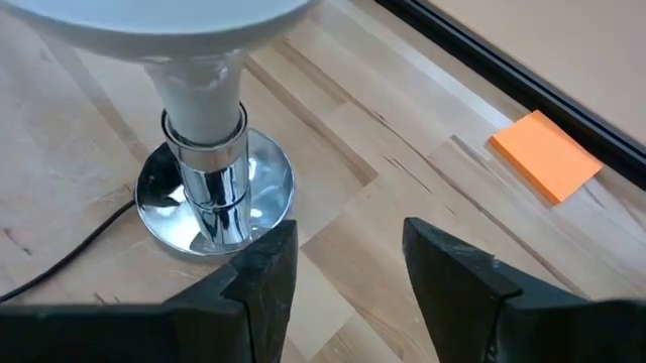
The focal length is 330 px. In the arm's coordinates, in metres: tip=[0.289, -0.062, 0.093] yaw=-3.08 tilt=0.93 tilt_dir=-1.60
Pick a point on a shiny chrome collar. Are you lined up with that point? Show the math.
Shiny chrome collar: at (211, 192)
Going straight down, the gripper lands at: (320, 306)
Error right in the picture ≈ -0.063 m
Error up in the picture ≈ 0.045 m
Picture right, in the arm's axes = (cos(yaw), sin(yaw)) = (cos(-3.08), sin(-3.08)) = (-0.998, -0.062)
Picture up, in the arm's axes = (-sin(yaw), cos(yaw)) = (0.062, -0.998)
Move = error right × picture right + error up × picture up = -0.063 × (-0.998, -0.062) + 0.045 × (0.062, -0.998) = (0.066, -0.041) m
Target = tip + move = (0.289, -0.062) + (0.066, -0.041) = (0.355, -0.103) m
Length of the move = √(0.066² + (-0.041)²) = 0.078 m
Lined up (within 0.02 m)? 0.078 ≥ 0.02, so no
